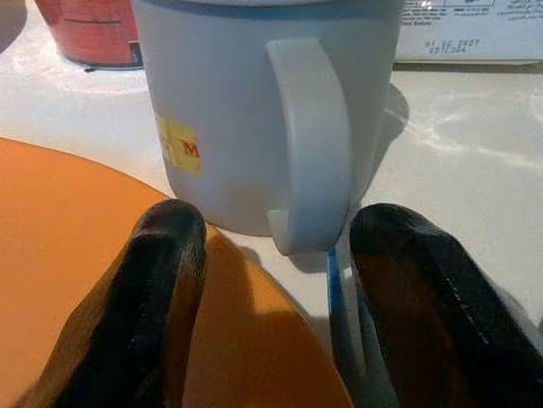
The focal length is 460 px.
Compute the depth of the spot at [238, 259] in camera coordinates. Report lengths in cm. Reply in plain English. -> Along the camera's viewing axis, the spot at [238, 259] is 12.1 centimetres out.
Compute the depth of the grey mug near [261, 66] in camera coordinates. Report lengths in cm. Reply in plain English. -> Along the camera's viewing axis, the grey mug near [261, 66] is 10.2 centimetres out.
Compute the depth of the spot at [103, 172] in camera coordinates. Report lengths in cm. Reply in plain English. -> Along the camera's viewing axis, the spot at [103, 172] is 15.1 centimetres out.
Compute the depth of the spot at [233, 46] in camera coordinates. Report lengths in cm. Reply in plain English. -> Along the camera's viewing axis, the spot at [233, 46] is 10.1 centimetres out.
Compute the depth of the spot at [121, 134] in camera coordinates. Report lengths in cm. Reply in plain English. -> Along the camera's viewing axis, the spot at [121, 134] is 19.2 centimetres out.
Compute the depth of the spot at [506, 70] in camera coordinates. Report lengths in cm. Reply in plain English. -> Along the camera's viewing axis, the spot at [506, 70] is 22.3 centimetres out.
